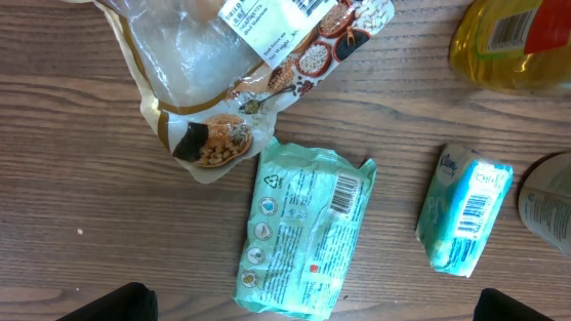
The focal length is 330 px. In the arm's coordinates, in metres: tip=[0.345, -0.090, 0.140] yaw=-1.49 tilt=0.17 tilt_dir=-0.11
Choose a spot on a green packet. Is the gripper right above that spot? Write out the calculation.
Green packet: at (313, 190)
Where the gripper would land: (305, 182)
Offset right in the image ≈ 0.005 m
Offset up in the image ≈ -0.005 m
Image right, in the arm's axes = (cos(yaw), sin(yaw)) = (cos(-1.49), sin(-1.49)) = (0.081, -0.997)
Image up, in the arm's axes = (-sin(yaw), cos(yaw)) = (0.997, 0.081)
Move = offset right * image right + offset up * image up = 0.005 * (0.081, -0.997) + (-0.005) * (0.997, 0.081) = (-0.005, -0.005) m
New position = tip + move = (0.345, -0.090) + (-0.005, -0.005) = (0.340, -0.095) m
Length of the move = sqrt((-0.005)^2 + (-0.005)^2) = 0.007 m
Lined up (within 0.02 m)? 0.007 < 0.02, so yes
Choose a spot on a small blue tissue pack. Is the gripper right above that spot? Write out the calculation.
Small blue tissue pack: at (472, 178)
Where the gripper would land: (305, 182)
Offset right in the image ≈ 0.093 m
Offset up in the image ≈ 0.011 m
Image right, in the arm's axes = (cos(yaw), sin(yaw)) = (cos(-1.49), sin(-1.49)) = (0.081, -0.997)
Image up, in the arm's axes = (-sin(yaw), cos(yaw)) = (0.997, 0.081)
Move = offset right * image right + offset up * image up = 0.093 * (0.081, -0.997) + 0.011 * (0.997, 0.081) = (0.018, -0.092) m
New position = tip + move = (0.345, -0.090) + (0.018, -0.092) = (0.363, -0.182) m
Length of the move = sqrt(0.018^2 + (-0.092)^2) = 0.094 m
Lined up (within 0.02 m)? 0.094 >= 0.02, so no
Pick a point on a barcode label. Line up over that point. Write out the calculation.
Barcode label: at (347, 189)
Where the gripper would land: (305, 182)
Offset right in the image ≈ 0.027 m
Offset up in the image ≈ -0.005 m
Image right, in the arm's axes = (cos(yaw), sin(yaw)) = (cos(-1.49), sin(-1.49)) = (0.081, -0.997)
Image up, in the arm's axes = (-sin(yaw), cos(yaw)) = (0.997, 0.081)
Move = offset right * image right + offset up * image up = 0.027 * (0.081, -0.997) + (-0.005) * (0.997, 0.081) = (-0.003, -0.027) m
New position = tip + move = (0.345, -0.090) + (-0.003, -0.027) = (0.342, -0.117) m
Length of the move = sqrt((-0.003)^2 + (-0.027)^2) = 0.027 m
Already lined up (within 0.02 m)? 0.027 >= 0.02, so no
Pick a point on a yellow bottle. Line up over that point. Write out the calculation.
Yellow bottle: at (535, 46)
Where the gripper would land: (305, 182)
Offset right in the image ≈ 0.093 m
Offset up in the image ≈ 0.077 m
Image right, in the arm's axes = (cos(yaw), sin(yaw)) = (cos(-1.49), sin(-1.49)) = (0.081, -0.997)
Image up, in the arm's axes = (-sin(yaw), cos(yaw)) = (0.997, 0.081)
Move = offset right * image right + offset up * image up = 0.093 * (0.081, -0.997) + 0.077 * (0.997, 0.081) = (0.084, -0.086) m
New position = tip + move = (0.345, -0.090) + (0.084, -0.086) = (0.429, -0.176) m
Length of the move = sqrt(0.084^2 + (-0.086)^2) = 0.120 m
Already lined up (within 0.02 m)? 0.120 >= 0.02, so no
